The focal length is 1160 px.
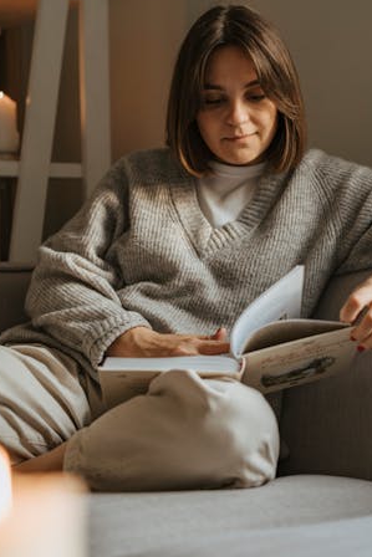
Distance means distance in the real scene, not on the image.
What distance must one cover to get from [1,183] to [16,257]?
18.8 inches

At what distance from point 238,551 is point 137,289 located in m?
0.86

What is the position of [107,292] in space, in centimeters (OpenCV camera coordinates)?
(-12, 2, 180)

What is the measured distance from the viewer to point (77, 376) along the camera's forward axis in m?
1.72

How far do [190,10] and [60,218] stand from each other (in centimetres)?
77

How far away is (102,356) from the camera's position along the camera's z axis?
169cm

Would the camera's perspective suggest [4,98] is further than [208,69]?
Yes

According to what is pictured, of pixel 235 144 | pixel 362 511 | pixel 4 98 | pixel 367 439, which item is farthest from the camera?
pixel 4 98

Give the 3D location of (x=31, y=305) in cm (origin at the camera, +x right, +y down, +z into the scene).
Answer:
(-25, 4, 186)

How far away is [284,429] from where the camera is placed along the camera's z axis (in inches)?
66.7

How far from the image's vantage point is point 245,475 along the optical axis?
137 centimetres

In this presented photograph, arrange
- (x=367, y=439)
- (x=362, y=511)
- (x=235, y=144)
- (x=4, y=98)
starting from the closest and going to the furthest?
1. (x=362, y=511)
2. (x=367, y=439)
3. (x=235, y=144)
4. (x=4, y=98)

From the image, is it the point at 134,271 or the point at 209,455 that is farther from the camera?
the point at 134,271

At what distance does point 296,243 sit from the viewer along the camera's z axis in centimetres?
179

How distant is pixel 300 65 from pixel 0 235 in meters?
1.20

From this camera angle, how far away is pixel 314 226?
1803 millimetres

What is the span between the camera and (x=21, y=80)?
3327 millimetres

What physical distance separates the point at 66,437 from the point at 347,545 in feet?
2.09

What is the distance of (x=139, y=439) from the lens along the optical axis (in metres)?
1.39

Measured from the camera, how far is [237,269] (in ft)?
5.87

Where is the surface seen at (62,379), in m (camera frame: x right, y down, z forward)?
(-0.17, 0.14, 1.66)

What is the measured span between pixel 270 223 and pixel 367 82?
53 cm

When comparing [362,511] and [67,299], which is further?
[67,299]
